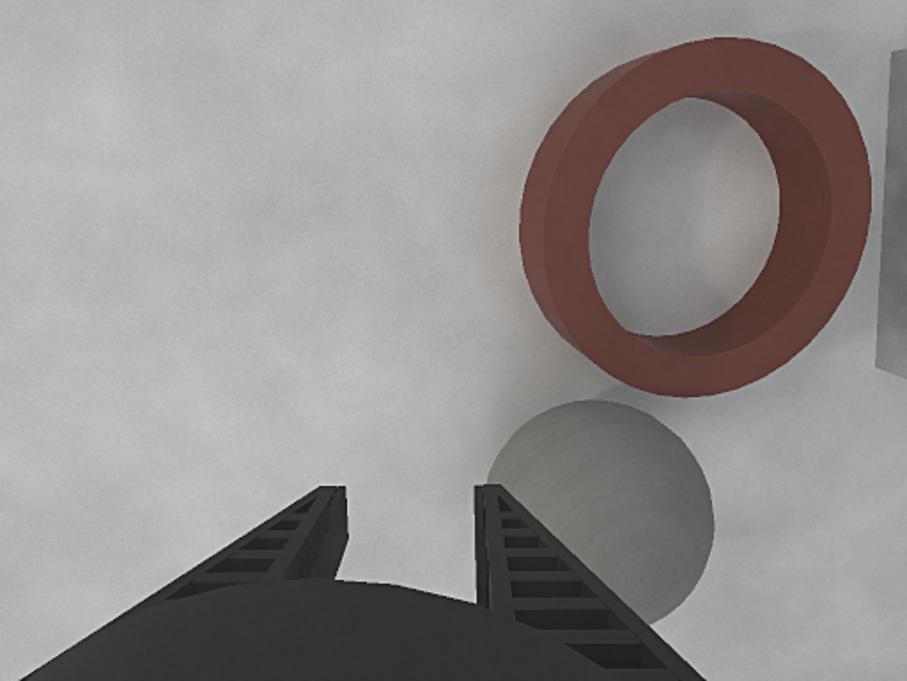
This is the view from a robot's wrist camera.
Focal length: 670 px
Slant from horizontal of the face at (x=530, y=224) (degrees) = 90
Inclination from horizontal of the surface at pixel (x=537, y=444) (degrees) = 83
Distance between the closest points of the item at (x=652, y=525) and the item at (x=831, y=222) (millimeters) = 6
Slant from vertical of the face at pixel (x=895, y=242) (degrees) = 0
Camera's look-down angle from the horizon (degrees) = 71
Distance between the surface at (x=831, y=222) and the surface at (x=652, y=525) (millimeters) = 107
